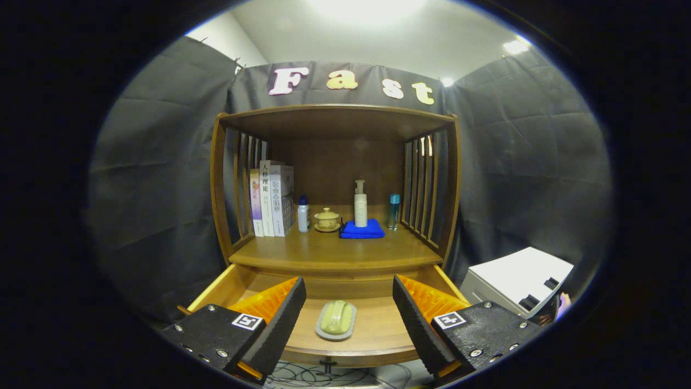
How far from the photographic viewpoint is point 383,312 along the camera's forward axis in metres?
0.318

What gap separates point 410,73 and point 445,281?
1.723 m

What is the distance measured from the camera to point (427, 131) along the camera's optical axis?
45.1 cm

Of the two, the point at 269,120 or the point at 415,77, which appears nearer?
the point at 269,120

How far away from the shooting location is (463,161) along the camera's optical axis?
42.51 inches

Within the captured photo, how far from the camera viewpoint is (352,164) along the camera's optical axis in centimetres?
67.9

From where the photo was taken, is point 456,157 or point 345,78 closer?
point 456,157

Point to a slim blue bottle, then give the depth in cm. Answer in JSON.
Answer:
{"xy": [394, 211], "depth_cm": 61.4}

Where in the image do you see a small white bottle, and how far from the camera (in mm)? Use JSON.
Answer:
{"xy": [303, 214], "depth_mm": 567}

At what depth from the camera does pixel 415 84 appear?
1.162 m

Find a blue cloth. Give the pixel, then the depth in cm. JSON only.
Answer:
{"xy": [362, 230], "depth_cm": 56.1}

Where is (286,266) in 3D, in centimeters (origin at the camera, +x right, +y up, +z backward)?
(-13.2, -18.4, -35.7)

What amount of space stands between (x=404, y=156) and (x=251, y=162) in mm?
547

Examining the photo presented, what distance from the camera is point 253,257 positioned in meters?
0.378

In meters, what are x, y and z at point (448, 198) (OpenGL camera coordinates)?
(0.240, -0.007, -0.374)

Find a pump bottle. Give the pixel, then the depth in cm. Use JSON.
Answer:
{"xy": [360, 204], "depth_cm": 61.0}

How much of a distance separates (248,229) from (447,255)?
22.14 inches

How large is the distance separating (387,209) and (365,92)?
99.9 centimetres

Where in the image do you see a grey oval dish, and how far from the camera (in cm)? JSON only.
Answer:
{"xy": [335, 337], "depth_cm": 23.2}

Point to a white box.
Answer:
(516, 281)

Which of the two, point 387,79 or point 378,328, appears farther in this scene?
point 387,79

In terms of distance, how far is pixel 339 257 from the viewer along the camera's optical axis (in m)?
0.415

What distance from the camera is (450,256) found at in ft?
3.686
